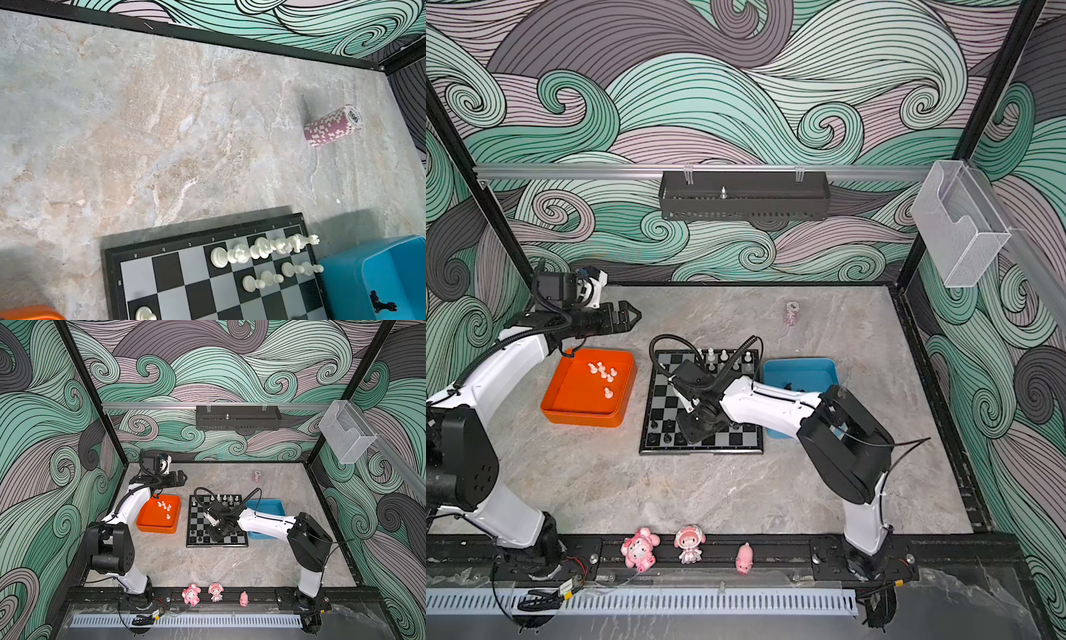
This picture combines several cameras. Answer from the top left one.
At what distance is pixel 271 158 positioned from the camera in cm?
45.6

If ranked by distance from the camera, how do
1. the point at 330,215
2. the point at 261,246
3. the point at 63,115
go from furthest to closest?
the point at 330,215 → the point at 261,246 → the point at 63,115

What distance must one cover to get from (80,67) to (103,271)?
0.712 feet

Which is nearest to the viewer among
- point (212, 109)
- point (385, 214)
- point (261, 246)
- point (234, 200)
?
point (261, 246)

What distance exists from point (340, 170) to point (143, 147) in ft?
1.188

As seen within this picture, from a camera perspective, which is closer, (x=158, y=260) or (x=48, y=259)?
(x=48, y=259)

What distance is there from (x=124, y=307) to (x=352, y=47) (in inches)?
27.50

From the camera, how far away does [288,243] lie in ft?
1.217

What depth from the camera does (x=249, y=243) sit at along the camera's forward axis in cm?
35.9

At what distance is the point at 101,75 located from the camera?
0.329 m

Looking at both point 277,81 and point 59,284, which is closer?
point 59,284

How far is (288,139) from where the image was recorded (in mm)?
493

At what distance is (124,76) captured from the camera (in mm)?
349

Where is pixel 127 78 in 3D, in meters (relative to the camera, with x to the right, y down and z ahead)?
(-0.110, -0.097, 0.350)

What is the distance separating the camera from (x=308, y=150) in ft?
1.689

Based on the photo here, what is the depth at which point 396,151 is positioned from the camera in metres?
0.679

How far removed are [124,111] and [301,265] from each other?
28.4cm

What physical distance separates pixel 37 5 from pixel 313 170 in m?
0.460

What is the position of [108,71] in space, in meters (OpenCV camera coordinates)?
(-0.130, -0.102, 0.337)

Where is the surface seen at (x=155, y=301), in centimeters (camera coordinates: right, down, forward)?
(-5.6, 12.8, 26.9)

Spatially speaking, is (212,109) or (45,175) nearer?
(45,175)

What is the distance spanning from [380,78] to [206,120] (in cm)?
52.3

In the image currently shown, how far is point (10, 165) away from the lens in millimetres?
239
